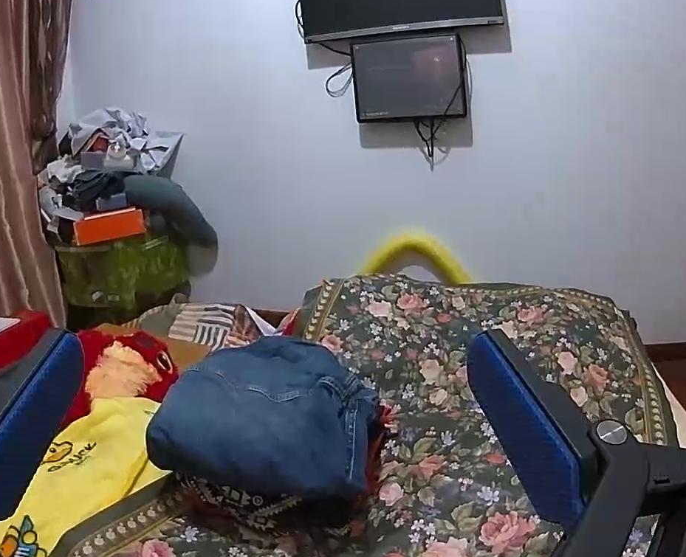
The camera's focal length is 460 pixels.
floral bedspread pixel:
[434, 554]
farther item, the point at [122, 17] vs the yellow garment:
point at [122, 17]
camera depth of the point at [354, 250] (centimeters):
180
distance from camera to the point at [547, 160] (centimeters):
146
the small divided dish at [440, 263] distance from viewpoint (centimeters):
small divided dish not visible
